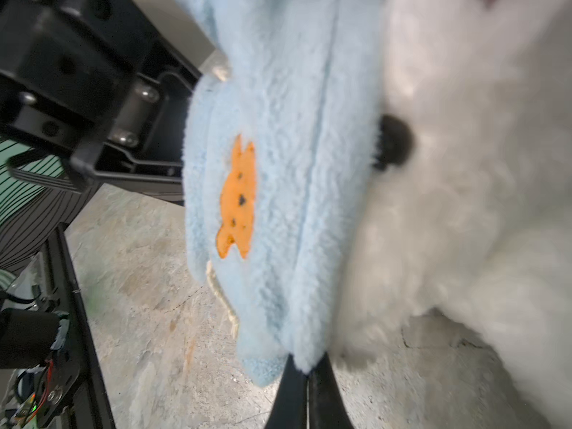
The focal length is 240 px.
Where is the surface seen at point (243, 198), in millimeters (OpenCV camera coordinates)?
(-12, -4, 70)

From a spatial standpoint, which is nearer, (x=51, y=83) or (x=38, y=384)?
(x=51, y=83)

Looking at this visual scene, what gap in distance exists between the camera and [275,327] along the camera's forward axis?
0.071 meters

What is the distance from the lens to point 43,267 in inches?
20.38

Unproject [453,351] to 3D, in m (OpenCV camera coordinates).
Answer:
(0.106, 0.080, 0.146)

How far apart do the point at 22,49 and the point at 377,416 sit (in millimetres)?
233

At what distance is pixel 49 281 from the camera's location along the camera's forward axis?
471mm

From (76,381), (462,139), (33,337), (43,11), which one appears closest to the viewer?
(462,139)

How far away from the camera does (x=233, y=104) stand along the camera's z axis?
0.229ft

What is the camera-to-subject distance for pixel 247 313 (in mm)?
78

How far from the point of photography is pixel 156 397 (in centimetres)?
25.2

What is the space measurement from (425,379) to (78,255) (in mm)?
566

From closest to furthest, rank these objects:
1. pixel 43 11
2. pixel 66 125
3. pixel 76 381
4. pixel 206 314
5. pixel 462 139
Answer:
pixel 462 139 → pixel 43 11 → pixel 66 125 → pixel 206 314 → pixel 76 381

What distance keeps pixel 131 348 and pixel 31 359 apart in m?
0.142

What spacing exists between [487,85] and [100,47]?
5.10 inches

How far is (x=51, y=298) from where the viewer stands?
42.9cm

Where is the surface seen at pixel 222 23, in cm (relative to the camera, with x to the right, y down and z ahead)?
(-1.7, -4.9, 6.8)

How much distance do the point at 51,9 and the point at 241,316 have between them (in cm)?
11.7

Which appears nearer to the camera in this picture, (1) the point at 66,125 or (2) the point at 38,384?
(1) the point at 66,125

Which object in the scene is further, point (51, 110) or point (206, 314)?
point (206, 314)

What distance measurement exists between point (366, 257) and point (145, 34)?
0.123 m

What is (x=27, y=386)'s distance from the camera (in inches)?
13.35

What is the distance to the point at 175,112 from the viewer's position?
116 mm
